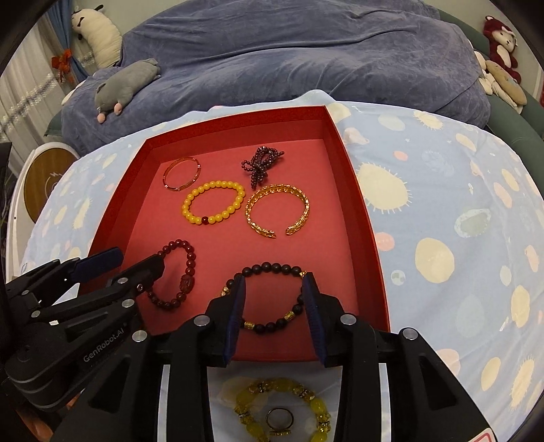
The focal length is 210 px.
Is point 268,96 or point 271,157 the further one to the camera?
point 268,96

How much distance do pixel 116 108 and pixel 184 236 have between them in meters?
0.97

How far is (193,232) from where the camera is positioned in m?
0.20

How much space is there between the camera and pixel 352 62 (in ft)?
1.91

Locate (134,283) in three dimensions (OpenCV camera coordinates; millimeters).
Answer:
(-83, 33, 104)

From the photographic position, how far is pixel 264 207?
0.663 feet

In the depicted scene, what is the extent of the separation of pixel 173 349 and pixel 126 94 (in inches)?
44.53

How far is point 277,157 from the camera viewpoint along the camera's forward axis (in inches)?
9.00

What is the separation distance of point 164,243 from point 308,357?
17.0cm

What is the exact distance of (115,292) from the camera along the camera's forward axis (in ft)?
0.27

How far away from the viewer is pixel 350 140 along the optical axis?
231mm

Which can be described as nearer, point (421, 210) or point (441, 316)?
point (441, 316)

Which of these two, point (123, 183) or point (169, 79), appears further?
point (169, 79)

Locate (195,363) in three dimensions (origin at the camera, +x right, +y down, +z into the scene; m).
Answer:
(-0.025, 0.043, 0.054)

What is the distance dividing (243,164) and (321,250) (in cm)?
13.5

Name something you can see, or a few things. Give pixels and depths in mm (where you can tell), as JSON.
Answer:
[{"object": "red box", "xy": [360, 211], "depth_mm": 141}, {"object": "dark red bead bracelet", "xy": [190, 258]}, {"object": "dark brown bead bracelet", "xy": [268, 268]}, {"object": "large yellow bead bracelet", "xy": [282, 404]}]

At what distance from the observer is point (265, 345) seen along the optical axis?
13.7cm

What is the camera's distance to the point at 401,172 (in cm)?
20.7
